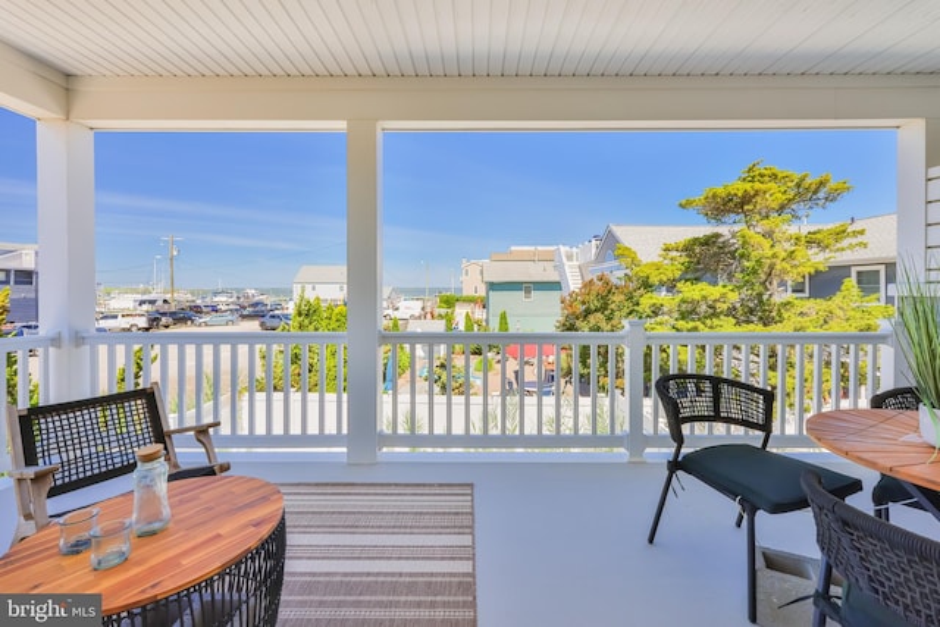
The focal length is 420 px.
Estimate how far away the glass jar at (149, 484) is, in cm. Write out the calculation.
Opposite edges: (151, 444), (151, 535)
Real size ≈ 25.4 cm
Size in pixels = 535 − 444 = 91 px
Depth = focal length × real size / size in pixels = 420 × 25.4 / 91 = 117.2 cm
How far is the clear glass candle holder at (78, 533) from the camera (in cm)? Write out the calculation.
Opposite edges: (78, 509), (78, 553)
Real size ≈ 11.6 cm
Size in pixels = 553 − 509 = 44 px
Depth = focal length × real size / size in pixels = 420 × 11.6 / 44 = 110.7 cm
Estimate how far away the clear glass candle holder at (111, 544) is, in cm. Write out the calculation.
Opposite edges: (111, 520), (111, 568)
Real size ≈ 12.0 cm
Size in pixels = 568 − 520 = 48 px
Depth = focal length × real size / size in pixels = 420 × 12.0 / 48 = 105.0 cm
